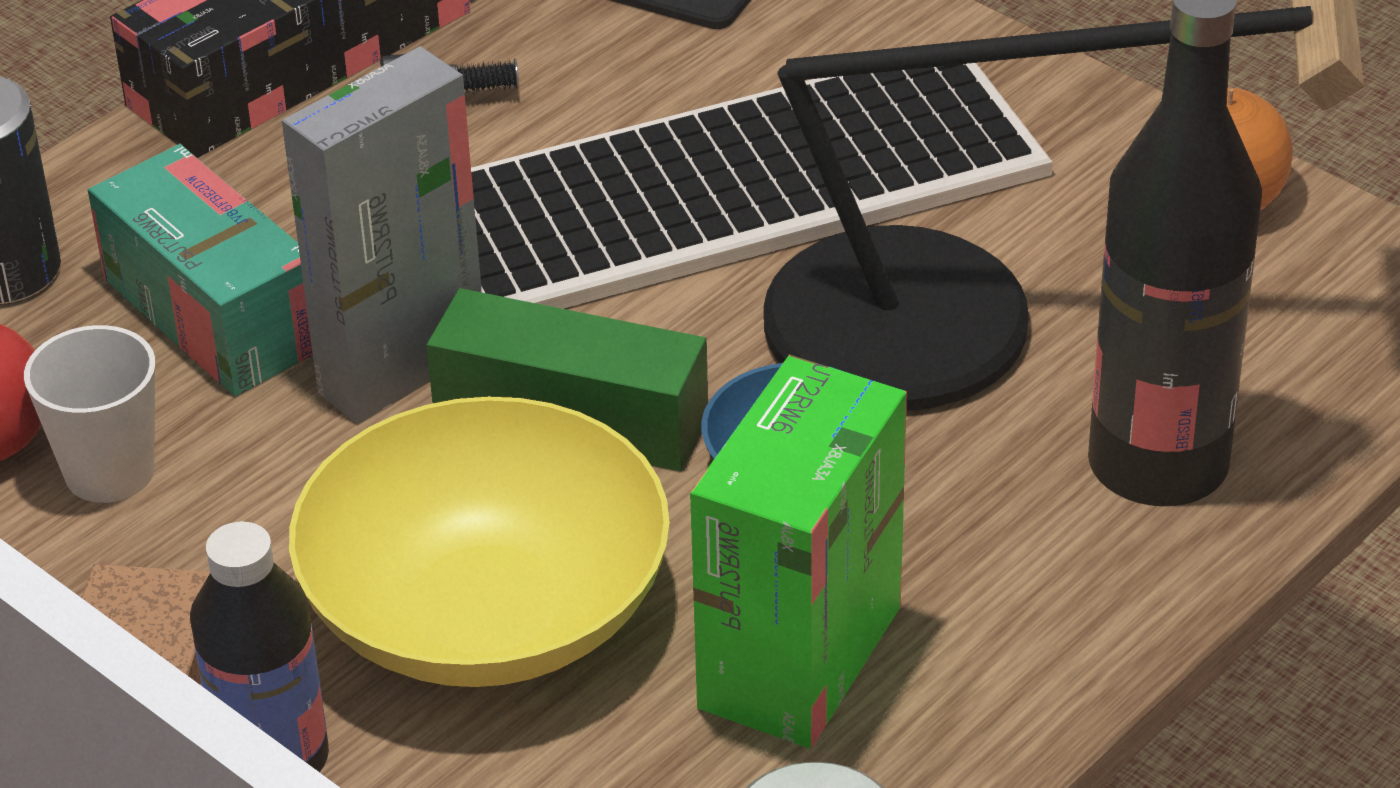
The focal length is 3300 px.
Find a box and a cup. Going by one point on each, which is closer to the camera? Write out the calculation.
Box: at (798, 549), depth ≈ 154.0 cm
Cup: at (97, 409), depth ≈ 171.4 cm
Compare the depths: 154.0 < 171.4
Closer: box
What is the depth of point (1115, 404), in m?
1.721
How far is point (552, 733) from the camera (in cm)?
164.2
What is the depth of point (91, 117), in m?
3.019
